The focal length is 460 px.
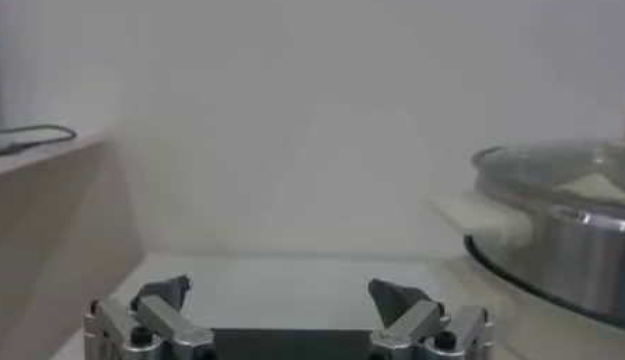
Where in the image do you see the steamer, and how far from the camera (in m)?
(597, 264), 0.289 m

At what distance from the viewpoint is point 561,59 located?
697mm

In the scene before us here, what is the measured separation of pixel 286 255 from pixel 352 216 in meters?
0.123

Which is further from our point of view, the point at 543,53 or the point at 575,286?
the point at 543,53

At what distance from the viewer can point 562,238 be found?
0.303 meters

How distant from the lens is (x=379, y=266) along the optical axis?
2.338 feet

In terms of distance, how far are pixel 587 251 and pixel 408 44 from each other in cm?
47.3

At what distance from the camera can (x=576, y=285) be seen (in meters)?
0.300

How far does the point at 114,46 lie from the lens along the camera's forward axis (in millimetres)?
704

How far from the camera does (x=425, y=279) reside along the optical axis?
2.214ft

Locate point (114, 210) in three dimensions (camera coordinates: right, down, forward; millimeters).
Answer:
(-336, 53, 750)

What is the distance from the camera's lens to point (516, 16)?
2.257ft

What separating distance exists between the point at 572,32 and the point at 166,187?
0.650m

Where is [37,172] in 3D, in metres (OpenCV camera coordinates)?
(-0.471, -0.012, 0.740)

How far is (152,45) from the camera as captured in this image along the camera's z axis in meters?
0.702

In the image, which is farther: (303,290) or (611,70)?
(611,70)

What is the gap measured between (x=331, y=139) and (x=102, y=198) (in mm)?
394
